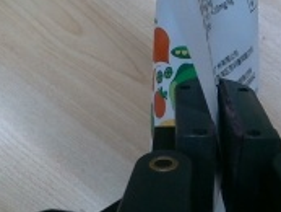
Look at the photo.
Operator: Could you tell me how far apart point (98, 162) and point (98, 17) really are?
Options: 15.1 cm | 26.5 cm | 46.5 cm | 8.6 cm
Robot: 8.6 cm
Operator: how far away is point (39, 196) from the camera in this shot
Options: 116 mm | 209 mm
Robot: 209 mm
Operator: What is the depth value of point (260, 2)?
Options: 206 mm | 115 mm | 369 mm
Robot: 206 mm
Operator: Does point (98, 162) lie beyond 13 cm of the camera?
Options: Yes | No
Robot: Yes
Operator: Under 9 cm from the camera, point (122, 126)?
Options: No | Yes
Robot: No
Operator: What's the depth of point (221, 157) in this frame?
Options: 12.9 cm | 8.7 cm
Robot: 8.7 cm
